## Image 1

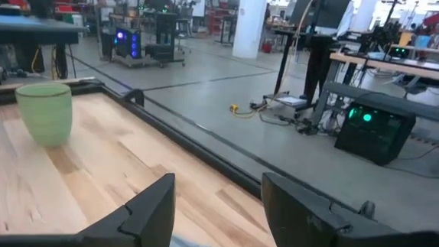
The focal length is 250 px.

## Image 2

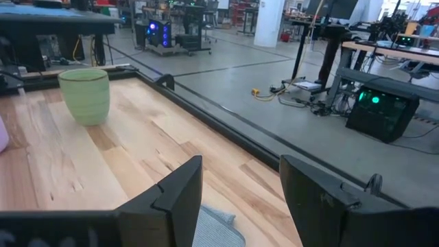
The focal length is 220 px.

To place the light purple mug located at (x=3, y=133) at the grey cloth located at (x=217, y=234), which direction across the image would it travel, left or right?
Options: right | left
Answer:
right
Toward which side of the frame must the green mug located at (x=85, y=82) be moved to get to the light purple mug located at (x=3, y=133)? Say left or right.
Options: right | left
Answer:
left
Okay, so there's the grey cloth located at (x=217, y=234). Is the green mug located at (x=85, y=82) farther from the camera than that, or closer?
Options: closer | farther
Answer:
farther
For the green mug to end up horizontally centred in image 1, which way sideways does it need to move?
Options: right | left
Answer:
right
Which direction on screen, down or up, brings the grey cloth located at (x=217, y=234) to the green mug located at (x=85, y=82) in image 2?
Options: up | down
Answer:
up
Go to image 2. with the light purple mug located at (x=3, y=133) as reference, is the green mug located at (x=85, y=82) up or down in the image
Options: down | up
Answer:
up
